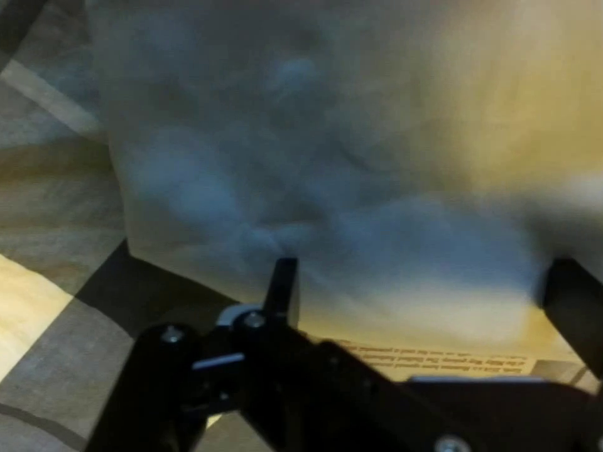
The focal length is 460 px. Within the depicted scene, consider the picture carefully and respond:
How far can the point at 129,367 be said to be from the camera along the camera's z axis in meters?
0.100

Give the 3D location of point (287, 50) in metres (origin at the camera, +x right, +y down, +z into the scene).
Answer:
(-0.004, -0.054, 0.143)

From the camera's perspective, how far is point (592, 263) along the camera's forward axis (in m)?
0.148

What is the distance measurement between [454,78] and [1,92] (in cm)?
16.8

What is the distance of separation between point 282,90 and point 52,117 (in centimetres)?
10.1

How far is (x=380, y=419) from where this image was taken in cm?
7.4

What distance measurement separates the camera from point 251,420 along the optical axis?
0.113 metres

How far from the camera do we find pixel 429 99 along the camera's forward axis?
13.8cm

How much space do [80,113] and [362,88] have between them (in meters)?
0.117

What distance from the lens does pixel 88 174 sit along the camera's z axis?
200 millimetres

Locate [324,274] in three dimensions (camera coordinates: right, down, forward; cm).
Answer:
(0.8, 1.7, 16.4)

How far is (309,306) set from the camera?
16.9 cm

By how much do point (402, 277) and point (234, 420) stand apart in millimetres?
148

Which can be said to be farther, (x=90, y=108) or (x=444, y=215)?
(x=90, y=108)

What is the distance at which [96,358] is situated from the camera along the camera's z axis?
0.787ft

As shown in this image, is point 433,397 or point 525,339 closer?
point 433,397
